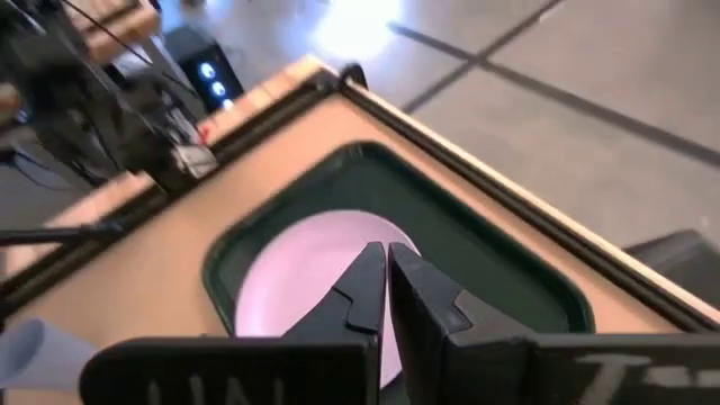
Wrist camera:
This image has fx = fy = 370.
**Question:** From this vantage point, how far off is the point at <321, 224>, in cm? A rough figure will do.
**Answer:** Approx. 54 cm

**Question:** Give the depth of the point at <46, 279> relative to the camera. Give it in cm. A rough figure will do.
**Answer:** Approx. 67 cm

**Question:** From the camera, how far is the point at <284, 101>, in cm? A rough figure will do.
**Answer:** Approx. 81 cm

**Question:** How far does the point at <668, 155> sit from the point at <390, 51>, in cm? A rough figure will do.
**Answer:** Approx. 163 cm

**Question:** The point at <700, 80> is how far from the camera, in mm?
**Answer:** Approx. 1592 mm

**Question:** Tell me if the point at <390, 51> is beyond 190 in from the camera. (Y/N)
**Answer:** N

